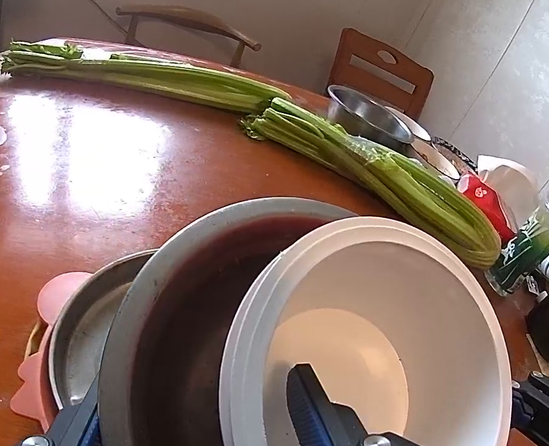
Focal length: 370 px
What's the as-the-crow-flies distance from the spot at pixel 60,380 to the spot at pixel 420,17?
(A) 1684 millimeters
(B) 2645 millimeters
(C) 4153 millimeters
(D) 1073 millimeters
(A)

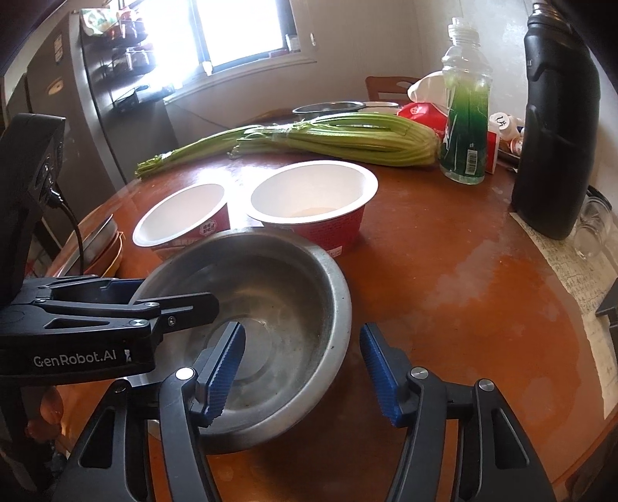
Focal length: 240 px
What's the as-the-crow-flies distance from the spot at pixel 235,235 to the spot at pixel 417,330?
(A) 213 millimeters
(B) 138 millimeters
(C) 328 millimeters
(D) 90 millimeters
(B)

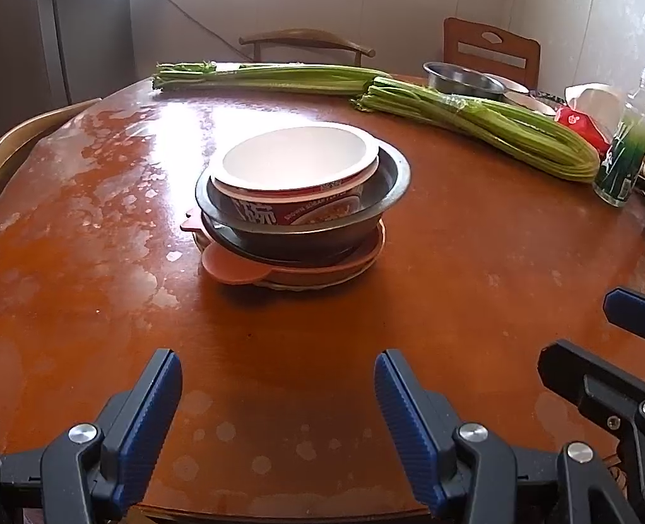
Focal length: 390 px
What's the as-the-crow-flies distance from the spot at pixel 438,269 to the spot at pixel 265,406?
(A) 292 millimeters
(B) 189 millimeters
(B)

